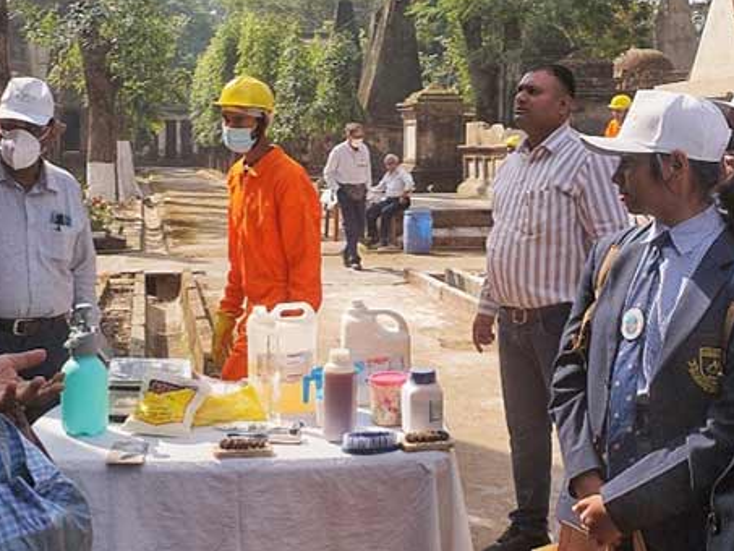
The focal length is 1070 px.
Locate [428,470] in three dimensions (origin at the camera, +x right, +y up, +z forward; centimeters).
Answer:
(19, -60, 333)

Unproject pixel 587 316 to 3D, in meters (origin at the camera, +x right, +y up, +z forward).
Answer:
(0.67, -0.13, 3.33)

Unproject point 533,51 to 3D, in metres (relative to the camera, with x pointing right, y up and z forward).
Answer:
(4.49, 6.06, 29.16)

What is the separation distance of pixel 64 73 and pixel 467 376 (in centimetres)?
1926

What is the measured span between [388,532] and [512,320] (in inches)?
61.9

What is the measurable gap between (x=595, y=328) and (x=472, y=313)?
26.2 ft

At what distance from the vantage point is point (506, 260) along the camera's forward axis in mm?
4641

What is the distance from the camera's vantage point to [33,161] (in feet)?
14.3

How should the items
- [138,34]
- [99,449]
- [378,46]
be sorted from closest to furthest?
[99,449] → [138,34] → [378,46]

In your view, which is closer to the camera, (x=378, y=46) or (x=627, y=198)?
(x=627, y=198)

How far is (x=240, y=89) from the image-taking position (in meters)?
4.71

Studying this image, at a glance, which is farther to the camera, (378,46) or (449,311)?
(378,46)

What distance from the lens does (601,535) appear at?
2.86 m

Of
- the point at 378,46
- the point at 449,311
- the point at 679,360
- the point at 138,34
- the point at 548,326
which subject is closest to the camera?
the point at 679,360

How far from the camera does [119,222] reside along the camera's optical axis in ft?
62.4

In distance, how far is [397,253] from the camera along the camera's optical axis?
1692cm

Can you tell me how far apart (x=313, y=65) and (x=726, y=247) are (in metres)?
28.0

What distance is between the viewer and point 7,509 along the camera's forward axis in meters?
2.28

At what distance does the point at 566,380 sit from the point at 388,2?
28185 mm

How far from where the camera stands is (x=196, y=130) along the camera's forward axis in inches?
1646

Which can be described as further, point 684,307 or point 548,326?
point 548,326

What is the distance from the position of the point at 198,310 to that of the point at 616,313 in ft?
20.1

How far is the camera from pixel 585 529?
115 inches
